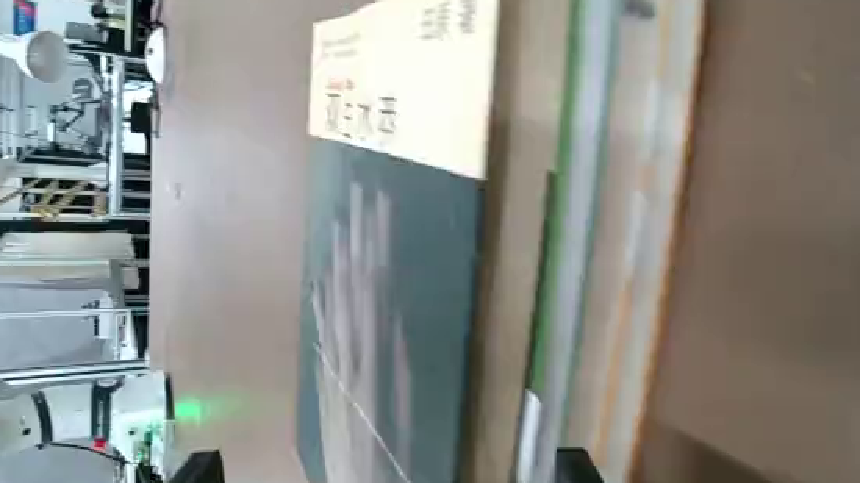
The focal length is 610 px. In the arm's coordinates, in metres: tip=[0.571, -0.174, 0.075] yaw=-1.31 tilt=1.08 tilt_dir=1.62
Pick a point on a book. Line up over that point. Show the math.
Book: pixel (402, 67)
Spot straight below the gripper: (445, 447)
Offset right in the image ≈ -0.017 m
Offset up in the image ≈ 0.110 m
Image right, in the arm's axes = (cos(yaw), sin(yaw)) = (cos(-1.31), sin(-1.31)) = (0.258, -0.966)
Image up, in the arm's axes = (-sin(yaw), cos(yaw)) = (0.966, 0.258)
Move = offset right · image right + offset up · image up = -0.017 · (0.258, -0.966) + 0.110 · (0.966, 0.258) = (0.102, 0.045) m
Target = tip + move = (0.571, -0.174) + (0.102, 0.045) = (0.673, -0.129) m
Length of the move = √(0.102² + 0.045²) = 0.111 m
Lined up already (within 0.02 m)? 0.111 ≥ 0.02, so no
